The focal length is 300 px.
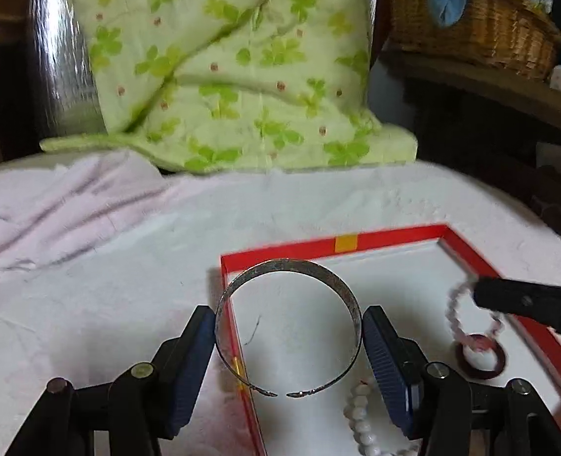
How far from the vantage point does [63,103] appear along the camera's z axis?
0.649 meters

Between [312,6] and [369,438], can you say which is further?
[312,6]

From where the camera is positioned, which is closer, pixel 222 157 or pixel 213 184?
pixel 213 184

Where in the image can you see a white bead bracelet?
(366, 434)

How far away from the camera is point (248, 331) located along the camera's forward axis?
23.1 centimetres

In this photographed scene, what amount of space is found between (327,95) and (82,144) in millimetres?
567

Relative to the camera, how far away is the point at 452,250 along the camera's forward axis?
1.050 feet

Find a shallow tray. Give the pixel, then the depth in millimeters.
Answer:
[390, 237], 318 millimeters

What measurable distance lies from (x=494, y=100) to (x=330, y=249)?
54.8 cm

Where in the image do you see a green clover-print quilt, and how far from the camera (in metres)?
(218,33), 0.622 metres

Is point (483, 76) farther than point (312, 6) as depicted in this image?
No

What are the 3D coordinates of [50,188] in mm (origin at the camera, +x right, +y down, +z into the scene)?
(-327, -58, 337)

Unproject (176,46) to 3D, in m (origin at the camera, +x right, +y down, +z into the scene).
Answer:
(-0.242, -0.420, 0.579)

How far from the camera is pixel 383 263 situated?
30.3cm

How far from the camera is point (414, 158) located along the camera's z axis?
2.017 ft

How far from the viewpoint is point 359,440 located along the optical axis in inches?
6.01

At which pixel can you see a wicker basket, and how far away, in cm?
[473, 18], 41.9 cm

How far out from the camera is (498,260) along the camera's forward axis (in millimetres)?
321

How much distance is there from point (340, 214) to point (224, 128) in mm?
345

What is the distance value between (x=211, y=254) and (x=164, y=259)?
54mm

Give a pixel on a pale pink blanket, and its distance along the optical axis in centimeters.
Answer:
[99,299], 26.4 centimeters

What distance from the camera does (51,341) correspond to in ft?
0.678

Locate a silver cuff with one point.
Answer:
(286, 268)
